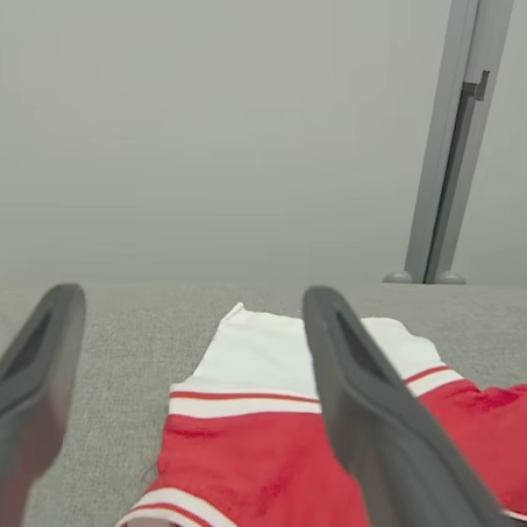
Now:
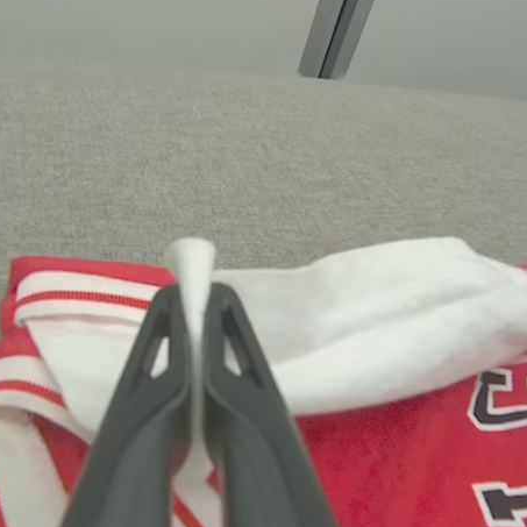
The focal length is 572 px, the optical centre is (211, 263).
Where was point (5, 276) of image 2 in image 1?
[159, 439]
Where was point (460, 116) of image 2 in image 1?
[524, 311]
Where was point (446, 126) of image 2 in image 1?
[509, 320]
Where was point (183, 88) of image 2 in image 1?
[287, 302]
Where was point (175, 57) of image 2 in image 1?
[292, 267]
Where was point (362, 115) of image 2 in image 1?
[434, 315]
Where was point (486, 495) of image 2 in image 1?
out of view
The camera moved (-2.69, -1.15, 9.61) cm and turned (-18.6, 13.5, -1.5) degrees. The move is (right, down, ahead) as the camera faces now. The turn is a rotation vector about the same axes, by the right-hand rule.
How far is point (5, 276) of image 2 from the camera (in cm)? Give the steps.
In image 1: (159, 439)
Lens distortion: small
With the camera's turn undone = (159, 439) rotated by (18.6, -13.5, 1.5) degrees = (20, 248)
Shift in y = 248 − 276 = -28 px
Pixels from centre = 248 − 263 = -15 px
Depth = (focal length × move down − pixels from centre × move ahead) / shift = (572 × (-1.15) − (-15) × 9.61) / (-28) = (-657.8 − (-144.15)) / (-28) = -513.65 / (-28) = 18.3 cm
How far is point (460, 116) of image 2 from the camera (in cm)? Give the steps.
In image 1: (524, 311)
Lens distortion: small
With the camera's turn undone = (524, 311) rotated by (18.6, -13.5, 1.5) degrees = (372, 132)
Shift in x = 372 − 460 = -88 px
Pixels from centre = 372 − 211 = 161 px
Depth = (focal length × move right − pixels from centre × move ahead) / shift = (572 × (-2.69) − 161 × 9.61) / (-88) = (-1538.68 − 1547.21) / (-88) = -3085.89 / (-88) = 35.1 cm
